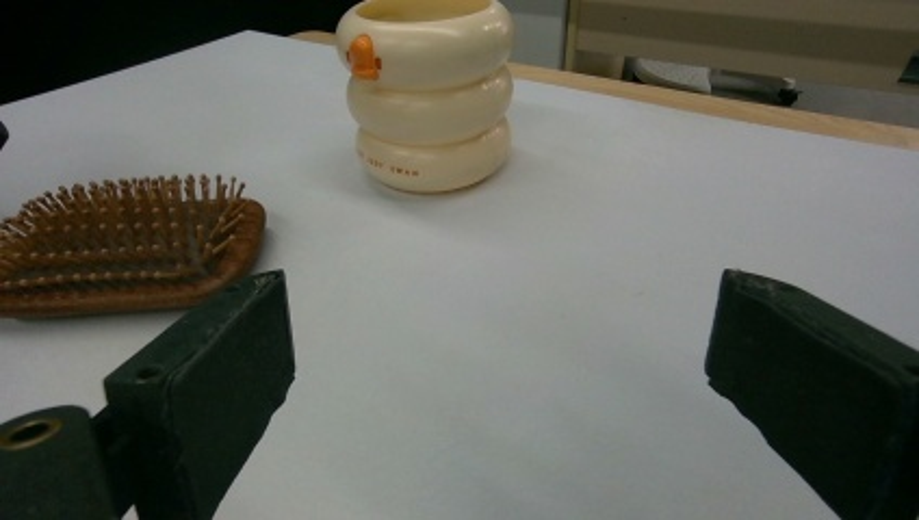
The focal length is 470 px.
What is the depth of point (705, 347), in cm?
19.8
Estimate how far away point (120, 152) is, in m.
0.367
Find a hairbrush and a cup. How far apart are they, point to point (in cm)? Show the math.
Hairbrush: pixel (128, 243), depth ≈ 22.5 cm
Cup: pixel (423, 48), depth ≈ 23.9 cm
Offset across the image ≈ 17.3 cm
Depth offset = 23.9 - 22.5 = 1.4 cm
Total distance = √(offset across the image² + depth offset²) = √(17.3² + 1.4²) = 17.4 cm
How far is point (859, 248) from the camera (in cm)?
24.1
